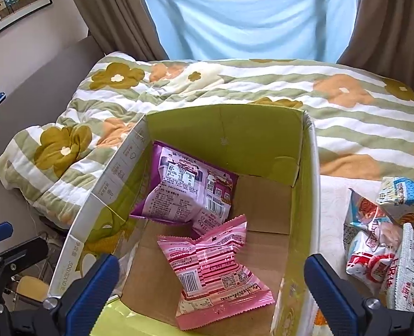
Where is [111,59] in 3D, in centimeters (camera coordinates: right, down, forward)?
(-57.5, -67.9, 114.0)

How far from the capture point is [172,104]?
958 millimetres

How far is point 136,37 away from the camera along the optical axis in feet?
4.029

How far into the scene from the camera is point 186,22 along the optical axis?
1251 mm

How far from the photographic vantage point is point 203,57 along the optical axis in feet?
4.694

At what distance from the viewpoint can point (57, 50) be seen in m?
1.005

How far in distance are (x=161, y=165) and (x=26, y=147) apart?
79.9 cm

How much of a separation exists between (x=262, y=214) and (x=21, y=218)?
1216mm

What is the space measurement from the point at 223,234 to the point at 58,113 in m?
1.168

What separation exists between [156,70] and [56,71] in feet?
2.015

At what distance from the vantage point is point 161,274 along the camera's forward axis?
28.1 cm

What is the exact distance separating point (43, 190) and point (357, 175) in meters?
1.102

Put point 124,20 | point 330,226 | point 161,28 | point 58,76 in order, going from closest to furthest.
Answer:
point 330,226, point 58,76, point 124,20, point 161,28

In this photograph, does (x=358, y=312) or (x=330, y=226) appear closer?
(x=358, y=312)

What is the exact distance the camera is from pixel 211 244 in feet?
0.784

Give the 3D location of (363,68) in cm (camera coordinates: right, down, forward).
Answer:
(92.1, -63.0, 96.6)

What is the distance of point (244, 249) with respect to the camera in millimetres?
281

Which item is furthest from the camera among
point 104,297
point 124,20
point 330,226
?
point 124,20

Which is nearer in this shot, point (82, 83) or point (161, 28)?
point (82, 83)

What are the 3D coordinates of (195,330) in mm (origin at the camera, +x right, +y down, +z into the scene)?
(-16, 201, 219)

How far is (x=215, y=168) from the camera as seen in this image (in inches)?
13.51

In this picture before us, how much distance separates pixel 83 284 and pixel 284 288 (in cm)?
22.5
